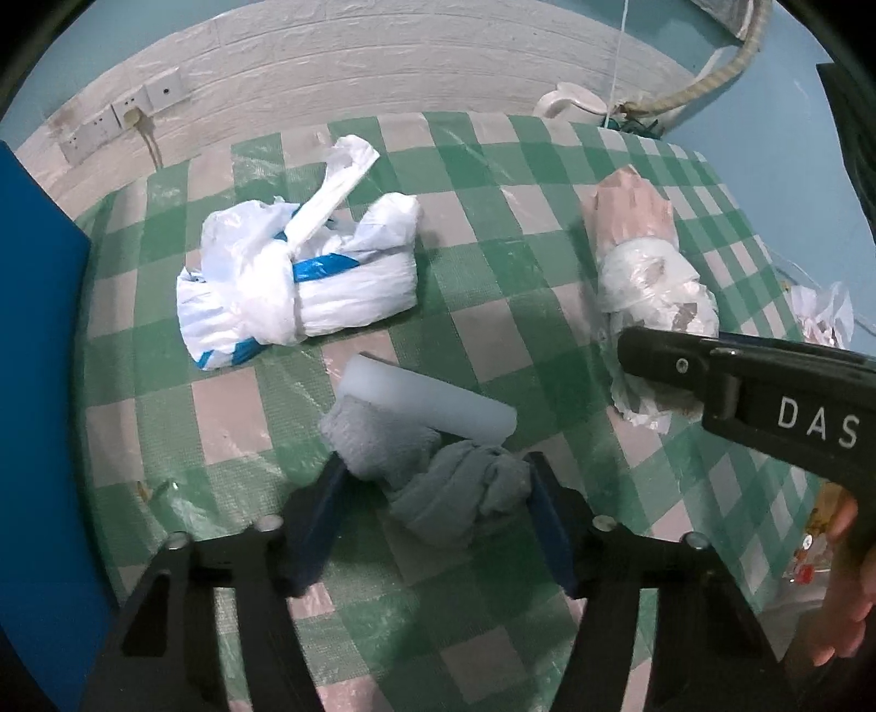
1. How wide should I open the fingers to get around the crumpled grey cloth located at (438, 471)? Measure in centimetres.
Roughly 3.4 centimetres
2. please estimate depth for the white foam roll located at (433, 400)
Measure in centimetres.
Roughly 12.3 centimetres
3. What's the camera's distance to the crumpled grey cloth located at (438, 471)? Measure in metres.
Roughly 0.105 metres
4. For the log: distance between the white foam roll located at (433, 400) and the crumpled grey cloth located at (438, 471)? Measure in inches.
Roughly 1.1 inches
